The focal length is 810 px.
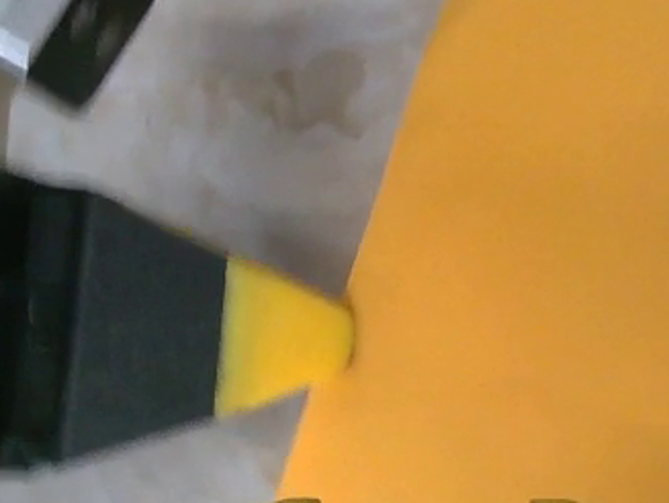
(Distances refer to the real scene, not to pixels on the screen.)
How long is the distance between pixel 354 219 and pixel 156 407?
0.08 m

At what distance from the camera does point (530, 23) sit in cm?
19.6

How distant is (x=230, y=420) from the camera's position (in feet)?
0.84

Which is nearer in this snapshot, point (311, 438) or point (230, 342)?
point (230, 342)

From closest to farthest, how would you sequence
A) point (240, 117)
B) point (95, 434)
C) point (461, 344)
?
point (95, 434)
point (461, 344)
point (240, 117)

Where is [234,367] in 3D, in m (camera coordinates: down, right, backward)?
(0.025, -0.022, -0.180)

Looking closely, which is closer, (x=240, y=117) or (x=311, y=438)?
(x=311, y=438)

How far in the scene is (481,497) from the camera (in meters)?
0.19

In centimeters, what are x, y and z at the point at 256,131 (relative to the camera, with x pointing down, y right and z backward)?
(-3.9, -2.4, -26.3)

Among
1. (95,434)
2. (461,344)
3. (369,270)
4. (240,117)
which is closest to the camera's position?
(95,434)

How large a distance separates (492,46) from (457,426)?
0.317ft

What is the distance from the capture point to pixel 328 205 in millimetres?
238

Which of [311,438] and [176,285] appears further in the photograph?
[311,438]

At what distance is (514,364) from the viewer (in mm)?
188

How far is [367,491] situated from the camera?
0.701 feet

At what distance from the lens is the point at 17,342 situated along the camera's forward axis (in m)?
0.17

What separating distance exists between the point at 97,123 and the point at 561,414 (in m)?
0.23

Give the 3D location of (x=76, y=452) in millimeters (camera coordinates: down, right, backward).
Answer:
(41, -52, -170)

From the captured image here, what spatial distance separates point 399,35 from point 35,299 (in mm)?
119

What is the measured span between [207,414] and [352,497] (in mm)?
59

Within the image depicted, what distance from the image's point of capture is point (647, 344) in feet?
0.55

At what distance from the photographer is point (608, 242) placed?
17.6cm
